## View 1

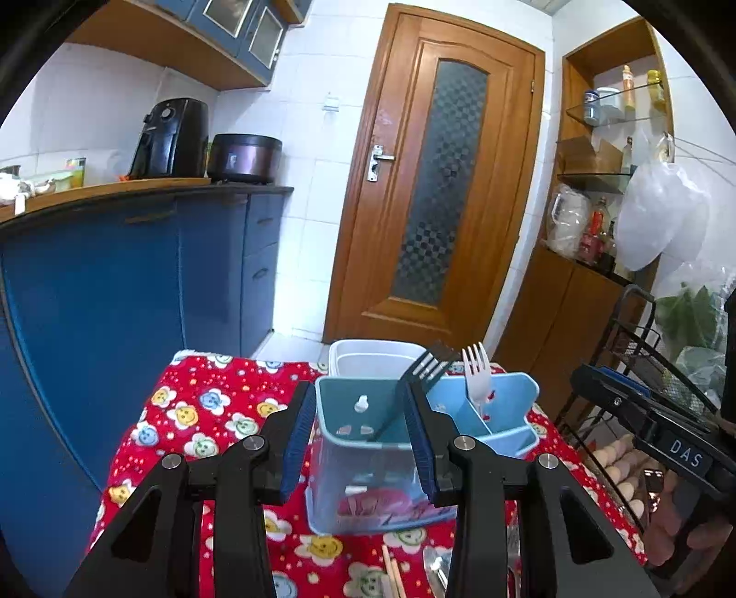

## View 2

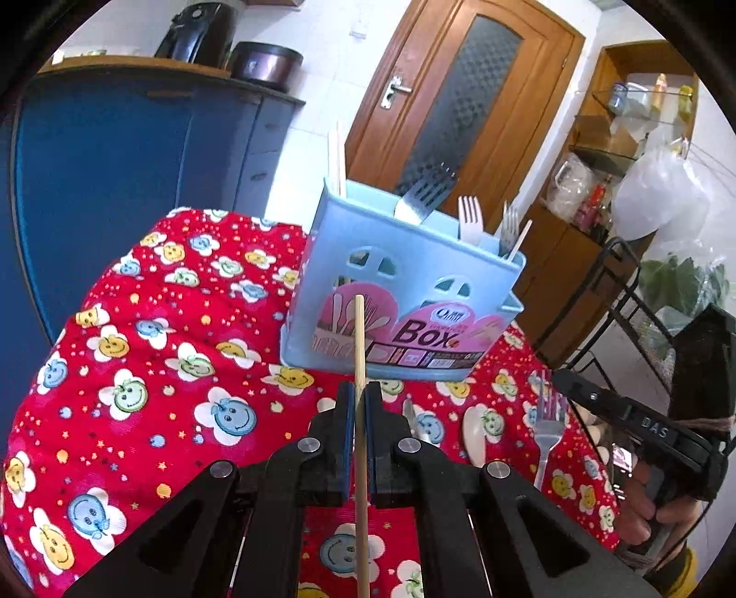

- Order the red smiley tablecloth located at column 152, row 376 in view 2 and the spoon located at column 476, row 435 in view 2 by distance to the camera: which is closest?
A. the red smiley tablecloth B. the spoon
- A. the red smiley tablecloth
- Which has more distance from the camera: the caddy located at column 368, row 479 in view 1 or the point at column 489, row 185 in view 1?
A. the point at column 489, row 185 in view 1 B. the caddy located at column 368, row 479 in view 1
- A. the point at column 489, row 185 in view 1
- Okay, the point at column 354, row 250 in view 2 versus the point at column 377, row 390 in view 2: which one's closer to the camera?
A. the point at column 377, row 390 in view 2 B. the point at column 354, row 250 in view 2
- A. the point at column 377, row 390 in view 2
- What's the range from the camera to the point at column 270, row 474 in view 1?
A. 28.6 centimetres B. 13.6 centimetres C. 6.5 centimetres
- C. 6.5 centimetres
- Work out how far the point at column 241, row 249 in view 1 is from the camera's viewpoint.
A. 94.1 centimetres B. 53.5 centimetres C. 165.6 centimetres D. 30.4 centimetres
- A. 94.1 centimetres
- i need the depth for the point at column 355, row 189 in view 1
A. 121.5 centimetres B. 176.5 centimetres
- A. 121.5 centimetres
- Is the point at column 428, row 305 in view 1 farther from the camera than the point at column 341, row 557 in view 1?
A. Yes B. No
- A. Yes
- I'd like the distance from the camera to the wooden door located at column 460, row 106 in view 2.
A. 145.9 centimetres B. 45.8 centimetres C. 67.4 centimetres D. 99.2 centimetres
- D. 99.2 centimetres
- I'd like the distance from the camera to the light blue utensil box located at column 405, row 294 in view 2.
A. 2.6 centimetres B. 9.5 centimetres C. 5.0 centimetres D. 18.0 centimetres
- D. 18.0 centimetres
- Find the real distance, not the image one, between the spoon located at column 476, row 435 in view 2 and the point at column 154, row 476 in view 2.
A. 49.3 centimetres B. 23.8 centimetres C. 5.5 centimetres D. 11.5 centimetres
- B. 23.8 centimetres
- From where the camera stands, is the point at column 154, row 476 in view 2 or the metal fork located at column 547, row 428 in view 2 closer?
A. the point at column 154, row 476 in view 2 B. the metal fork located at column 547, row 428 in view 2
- A. the point at column 154, row 476 in view 2
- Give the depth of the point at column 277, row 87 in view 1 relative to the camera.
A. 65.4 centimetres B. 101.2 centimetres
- B. 101.2 centimetres
